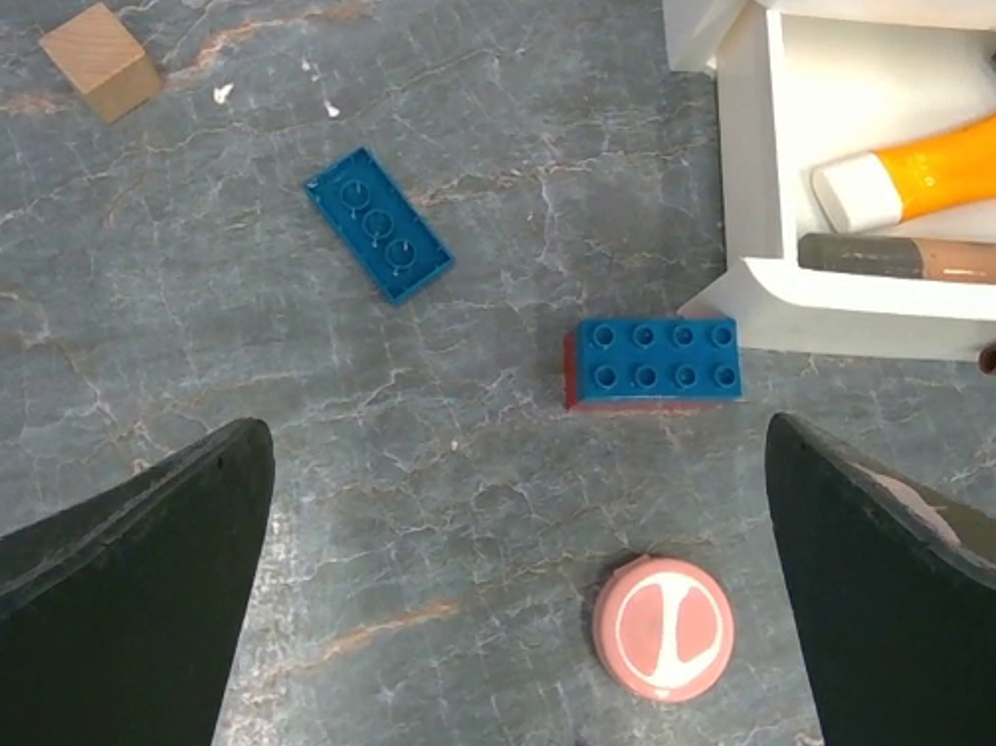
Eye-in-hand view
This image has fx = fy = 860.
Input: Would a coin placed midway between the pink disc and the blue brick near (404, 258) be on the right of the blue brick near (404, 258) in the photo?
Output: Yes
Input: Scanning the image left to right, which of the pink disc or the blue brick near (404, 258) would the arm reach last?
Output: The pink disc
